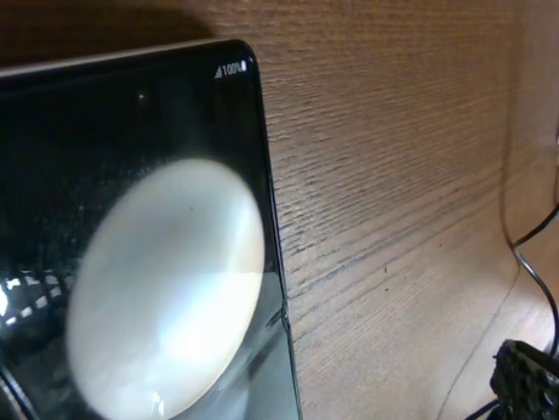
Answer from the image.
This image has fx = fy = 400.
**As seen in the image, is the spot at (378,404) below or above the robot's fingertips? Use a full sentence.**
In the image, the spot at (378,404) is below the robot's fingertips.

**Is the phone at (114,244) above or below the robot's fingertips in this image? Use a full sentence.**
In the image, the phone at (114,244) is above the robot's fingertips.

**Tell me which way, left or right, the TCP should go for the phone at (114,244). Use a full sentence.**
The lateral correction needed for the phone at (114,244) is to the left.

